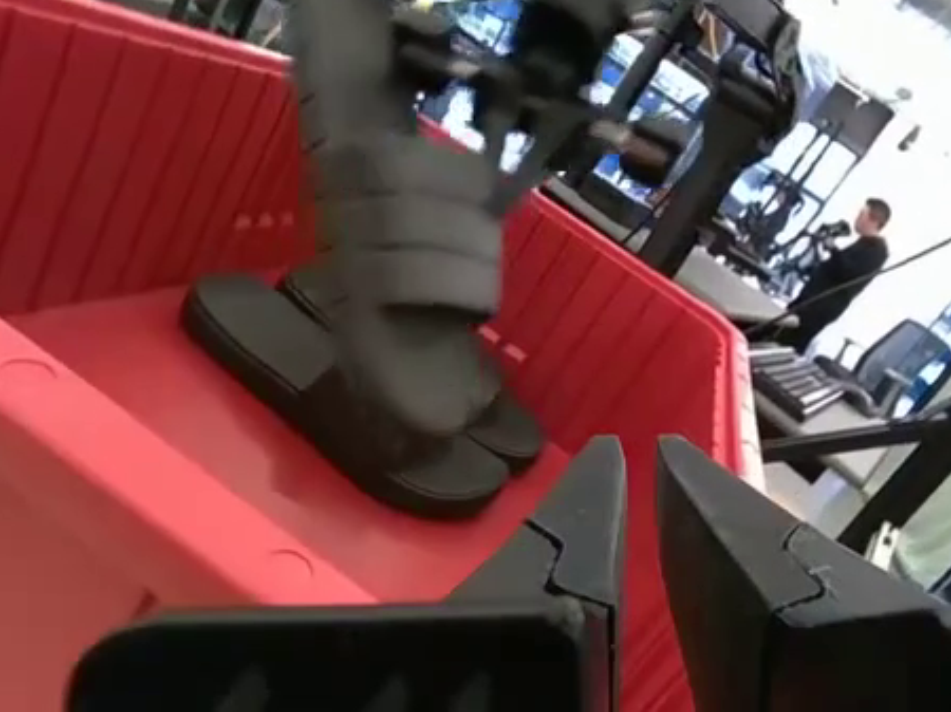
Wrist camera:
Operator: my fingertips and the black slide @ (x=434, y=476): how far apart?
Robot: 422 millimeters
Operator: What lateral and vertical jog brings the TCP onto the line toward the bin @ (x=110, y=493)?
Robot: 98 millimeters to the left and 16 millimeters down
